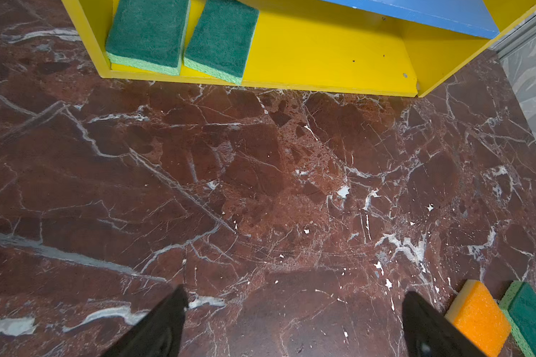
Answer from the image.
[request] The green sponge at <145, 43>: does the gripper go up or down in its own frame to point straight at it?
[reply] up
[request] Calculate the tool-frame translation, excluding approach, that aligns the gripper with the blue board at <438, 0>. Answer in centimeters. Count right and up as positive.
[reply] [19.0, 12.9]
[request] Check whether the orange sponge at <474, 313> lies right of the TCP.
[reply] yep
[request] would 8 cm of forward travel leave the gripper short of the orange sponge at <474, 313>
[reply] yep
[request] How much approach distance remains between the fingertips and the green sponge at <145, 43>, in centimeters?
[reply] 24.1
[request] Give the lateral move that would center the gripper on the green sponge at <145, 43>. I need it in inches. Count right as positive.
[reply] -6.4
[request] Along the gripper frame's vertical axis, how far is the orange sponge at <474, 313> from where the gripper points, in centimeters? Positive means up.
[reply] -21.7
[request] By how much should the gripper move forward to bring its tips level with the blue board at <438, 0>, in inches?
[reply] 11.8
